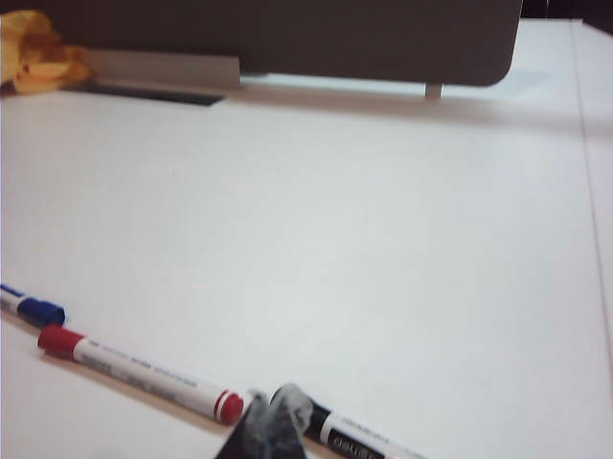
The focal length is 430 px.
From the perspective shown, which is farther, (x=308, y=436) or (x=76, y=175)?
(x=76, y=175)

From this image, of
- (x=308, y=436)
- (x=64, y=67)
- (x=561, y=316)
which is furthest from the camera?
(x=64, y=67)

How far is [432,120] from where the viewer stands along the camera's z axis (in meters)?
0.584

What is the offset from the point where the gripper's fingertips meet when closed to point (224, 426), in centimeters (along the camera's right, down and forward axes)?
(-3.7, 6.7, 13.3)

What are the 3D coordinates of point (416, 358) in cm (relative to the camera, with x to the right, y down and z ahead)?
(6.2, 7.8, 26.0)

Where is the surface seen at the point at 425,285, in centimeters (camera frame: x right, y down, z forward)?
(8.2, 4.1, 31.4)

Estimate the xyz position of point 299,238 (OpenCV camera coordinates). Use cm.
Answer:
(-1.1, 0.9, 37.2)

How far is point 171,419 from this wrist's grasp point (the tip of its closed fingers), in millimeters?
167

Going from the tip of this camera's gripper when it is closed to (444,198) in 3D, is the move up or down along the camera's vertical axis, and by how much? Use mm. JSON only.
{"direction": "up", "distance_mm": 66}

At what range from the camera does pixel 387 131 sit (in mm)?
563

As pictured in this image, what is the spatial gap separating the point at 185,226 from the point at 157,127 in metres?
0.280

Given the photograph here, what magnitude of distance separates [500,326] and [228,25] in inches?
26.08

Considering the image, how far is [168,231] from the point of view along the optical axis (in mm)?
391

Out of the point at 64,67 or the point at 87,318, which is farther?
the point at 64,67

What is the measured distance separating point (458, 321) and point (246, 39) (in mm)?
624

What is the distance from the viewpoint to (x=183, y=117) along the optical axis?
0.647 m

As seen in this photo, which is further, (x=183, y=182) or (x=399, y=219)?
(x=183, y=182)

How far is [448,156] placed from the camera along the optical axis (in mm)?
491

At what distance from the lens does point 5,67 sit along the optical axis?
0.790 m

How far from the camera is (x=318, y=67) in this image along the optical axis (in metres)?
0.711

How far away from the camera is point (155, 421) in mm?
235

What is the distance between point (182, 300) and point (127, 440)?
0.105 m

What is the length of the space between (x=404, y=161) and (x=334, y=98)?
24.3 centimetres

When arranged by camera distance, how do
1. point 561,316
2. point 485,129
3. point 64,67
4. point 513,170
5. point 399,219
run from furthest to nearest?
point 64,67, point 485,129, point 513,170, point 399,219, point 561,316

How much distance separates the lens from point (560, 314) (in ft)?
0.931

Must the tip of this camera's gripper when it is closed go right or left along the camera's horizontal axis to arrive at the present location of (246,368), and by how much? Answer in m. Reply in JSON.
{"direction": "left", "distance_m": 0.030}

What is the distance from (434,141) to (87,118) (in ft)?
1.678
